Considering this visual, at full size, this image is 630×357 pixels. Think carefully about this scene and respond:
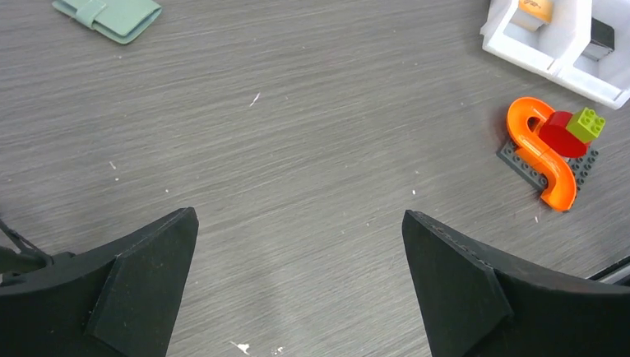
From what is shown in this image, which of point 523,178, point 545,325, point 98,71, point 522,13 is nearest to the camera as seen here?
point 545,325

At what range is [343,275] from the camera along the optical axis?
415mm

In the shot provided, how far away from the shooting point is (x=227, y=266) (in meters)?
0.389

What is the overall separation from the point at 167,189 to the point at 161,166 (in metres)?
0.029

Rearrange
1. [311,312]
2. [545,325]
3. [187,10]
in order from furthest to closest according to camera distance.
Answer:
[187,10] > [311,312] > [545,325]

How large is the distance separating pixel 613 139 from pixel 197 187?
0.651 metres

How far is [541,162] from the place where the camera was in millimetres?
502

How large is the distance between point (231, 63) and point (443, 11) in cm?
36.9

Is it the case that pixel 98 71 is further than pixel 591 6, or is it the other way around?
pixel 591 6

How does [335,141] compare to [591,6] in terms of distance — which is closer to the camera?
[335,141]

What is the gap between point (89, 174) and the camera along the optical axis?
38.4 cm

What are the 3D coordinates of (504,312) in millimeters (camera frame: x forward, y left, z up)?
(76, -40, -28)

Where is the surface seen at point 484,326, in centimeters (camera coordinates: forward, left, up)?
(8.4, -4.0, -3.5)

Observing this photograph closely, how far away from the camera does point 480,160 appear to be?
511 millimetres

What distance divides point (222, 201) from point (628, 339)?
0.388 m

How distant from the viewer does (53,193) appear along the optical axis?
370 millimetres

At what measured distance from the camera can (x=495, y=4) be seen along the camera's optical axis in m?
0.575

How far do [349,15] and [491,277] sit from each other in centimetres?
53.3

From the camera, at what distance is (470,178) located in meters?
0.497

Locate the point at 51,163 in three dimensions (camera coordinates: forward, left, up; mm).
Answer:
(379, 290, 17)

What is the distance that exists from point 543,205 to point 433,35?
0.996 feet

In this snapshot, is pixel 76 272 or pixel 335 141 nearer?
pixel 76 272

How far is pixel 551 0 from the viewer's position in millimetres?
613
